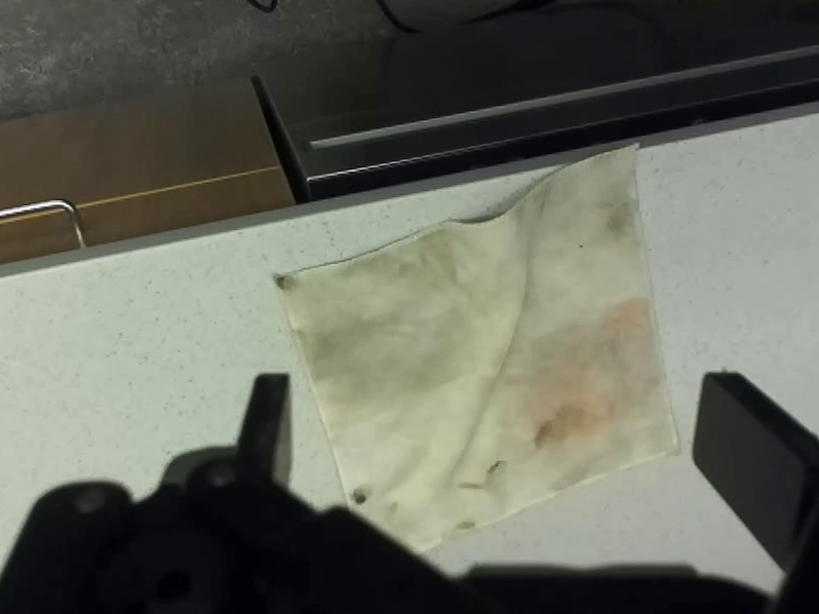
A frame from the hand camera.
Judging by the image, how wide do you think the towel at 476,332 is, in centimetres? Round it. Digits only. 27
